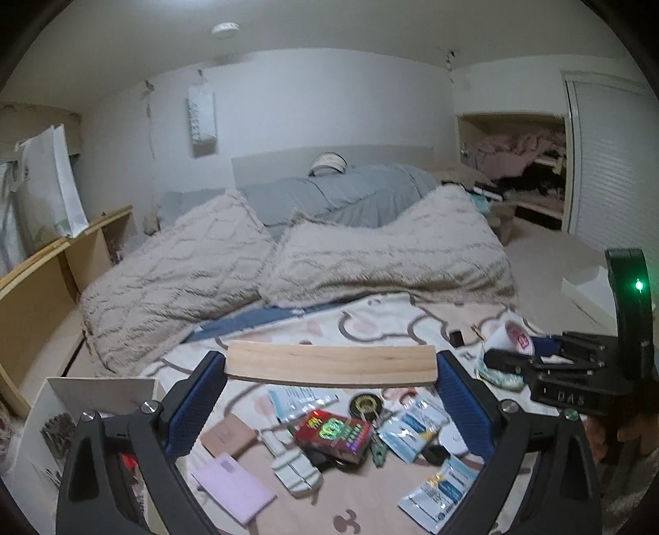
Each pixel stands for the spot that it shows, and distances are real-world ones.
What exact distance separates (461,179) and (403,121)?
1.544 ft

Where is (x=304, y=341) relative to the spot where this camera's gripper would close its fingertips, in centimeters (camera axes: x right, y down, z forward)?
(-4.4, 8.3, 36.7)

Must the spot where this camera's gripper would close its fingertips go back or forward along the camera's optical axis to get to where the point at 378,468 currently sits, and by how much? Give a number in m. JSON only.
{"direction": "forward", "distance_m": 0.126}

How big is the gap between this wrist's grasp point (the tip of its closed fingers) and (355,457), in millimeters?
206

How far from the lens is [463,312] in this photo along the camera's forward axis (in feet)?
1.67

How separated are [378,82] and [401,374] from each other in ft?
4.88

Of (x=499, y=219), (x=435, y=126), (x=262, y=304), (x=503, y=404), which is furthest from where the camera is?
(x=435, y=126)

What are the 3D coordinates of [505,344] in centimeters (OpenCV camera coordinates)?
(15.3, 5.3, 17.3)

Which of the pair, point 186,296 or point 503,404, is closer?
point 503,404

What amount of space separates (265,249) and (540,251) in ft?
3.45

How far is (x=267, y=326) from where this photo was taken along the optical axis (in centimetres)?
52.4

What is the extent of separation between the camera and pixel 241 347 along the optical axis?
11.4 centimetres

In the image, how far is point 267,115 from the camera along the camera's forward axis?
987mm

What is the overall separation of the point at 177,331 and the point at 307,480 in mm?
448

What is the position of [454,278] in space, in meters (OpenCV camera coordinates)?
(0.303, -0.010, 0.545)

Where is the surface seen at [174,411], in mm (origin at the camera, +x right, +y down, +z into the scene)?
(-51, 44, 67)

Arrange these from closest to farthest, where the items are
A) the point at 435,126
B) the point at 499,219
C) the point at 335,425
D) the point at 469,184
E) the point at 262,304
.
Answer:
1. the point at 335,425
2. the point at 262,304
3. the point at 499,219
4. the point at 469,184
5. the point at 435,126

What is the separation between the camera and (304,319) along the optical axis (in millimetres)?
537

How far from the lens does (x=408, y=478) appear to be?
234 mm

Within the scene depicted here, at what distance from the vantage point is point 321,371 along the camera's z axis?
0.352 feet

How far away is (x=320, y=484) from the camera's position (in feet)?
0.79

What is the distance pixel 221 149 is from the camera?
1.00 metres

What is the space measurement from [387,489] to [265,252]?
0.69 m

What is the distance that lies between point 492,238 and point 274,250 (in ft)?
2.12

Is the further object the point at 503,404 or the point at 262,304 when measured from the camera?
the point at 262,304

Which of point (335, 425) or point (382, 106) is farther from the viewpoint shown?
point (382, 106)

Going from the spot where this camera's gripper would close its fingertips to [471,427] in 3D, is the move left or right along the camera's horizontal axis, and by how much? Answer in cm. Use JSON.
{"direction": "right", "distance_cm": 5.1}
